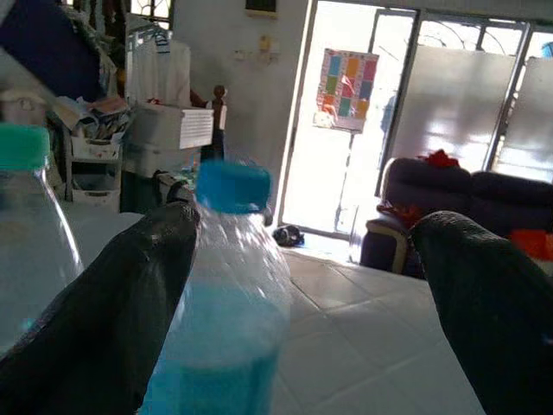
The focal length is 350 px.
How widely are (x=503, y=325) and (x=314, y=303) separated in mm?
424

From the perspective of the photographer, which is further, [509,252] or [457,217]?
[457,217]

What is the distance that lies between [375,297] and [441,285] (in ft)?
1.512

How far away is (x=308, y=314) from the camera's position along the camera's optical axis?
0.447 metres

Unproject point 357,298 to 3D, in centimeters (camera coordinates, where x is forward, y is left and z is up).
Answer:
(50.8, -11.5, -13.8)

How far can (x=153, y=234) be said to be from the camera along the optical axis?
0.075 meters

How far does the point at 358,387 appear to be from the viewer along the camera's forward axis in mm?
327

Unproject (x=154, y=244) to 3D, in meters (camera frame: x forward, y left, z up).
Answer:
(0.072, 0.026, -0.008)

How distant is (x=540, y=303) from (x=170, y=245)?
72mm

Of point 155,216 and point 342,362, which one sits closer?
point 155,216

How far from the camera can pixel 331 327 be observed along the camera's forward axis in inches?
16.62

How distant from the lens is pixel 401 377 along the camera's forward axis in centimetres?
35.1

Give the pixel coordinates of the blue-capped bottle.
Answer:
(229, 328)

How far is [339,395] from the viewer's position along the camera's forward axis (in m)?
0.313

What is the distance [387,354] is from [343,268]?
0.235 metres

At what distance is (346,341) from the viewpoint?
39.6 centimetres

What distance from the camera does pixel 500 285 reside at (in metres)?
0.067

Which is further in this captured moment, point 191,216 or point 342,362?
point 342,362
